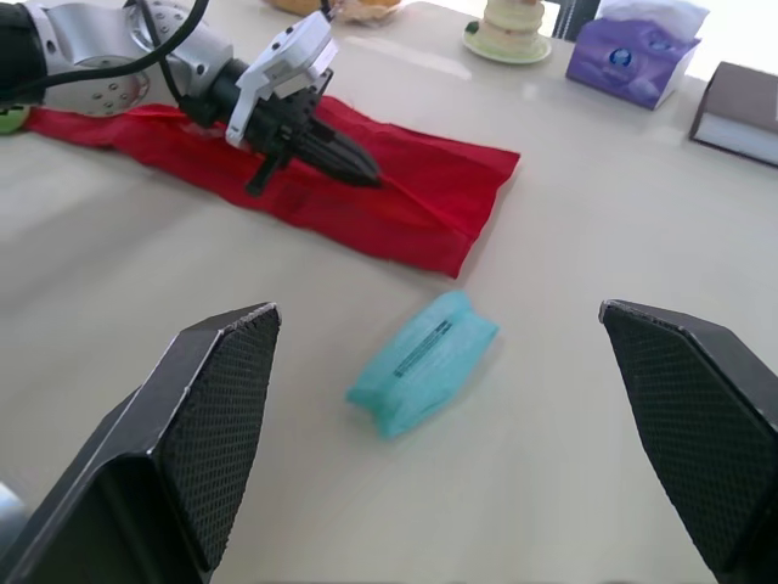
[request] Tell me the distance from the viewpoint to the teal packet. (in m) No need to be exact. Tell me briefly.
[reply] Roughly 0.28 meters from the viewpoint.
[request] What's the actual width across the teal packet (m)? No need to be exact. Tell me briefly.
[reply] roughly 0.05 meters
